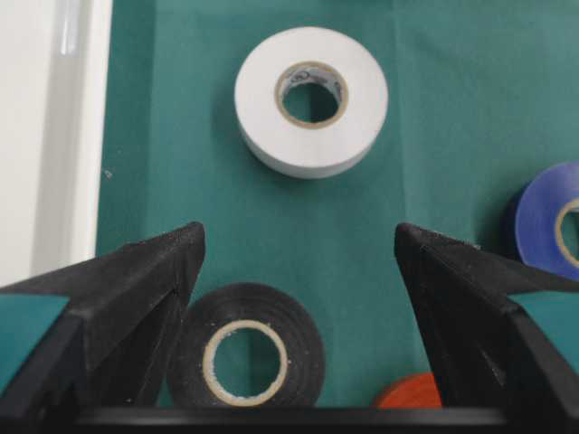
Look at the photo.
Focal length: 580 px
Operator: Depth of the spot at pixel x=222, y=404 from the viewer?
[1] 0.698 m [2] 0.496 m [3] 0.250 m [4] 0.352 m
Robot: [3] 0.250 m
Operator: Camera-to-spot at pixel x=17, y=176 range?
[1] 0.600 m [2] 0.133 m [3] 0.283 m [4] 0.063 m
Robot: [3] 0.283 m
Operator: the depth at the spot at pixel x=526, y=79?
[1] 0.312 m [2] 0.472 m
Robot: [1] 0.312 m
